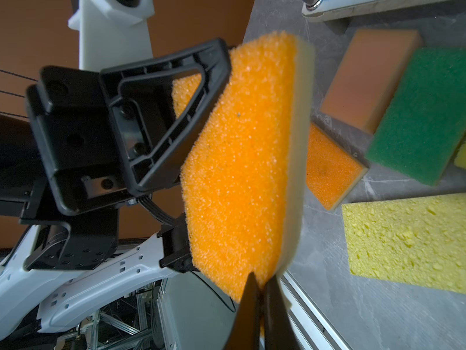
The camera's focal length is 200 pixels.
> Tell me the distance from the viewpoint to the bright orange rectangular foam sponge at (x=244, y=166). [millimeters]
84
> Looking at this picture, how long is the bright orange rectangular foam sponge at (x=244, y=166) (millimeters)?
110
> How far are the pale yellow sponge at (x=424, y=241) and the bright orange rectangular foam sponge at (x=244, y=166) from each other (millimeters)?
197
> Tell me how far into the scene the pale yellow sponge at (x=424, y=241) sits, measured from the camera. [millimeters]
182
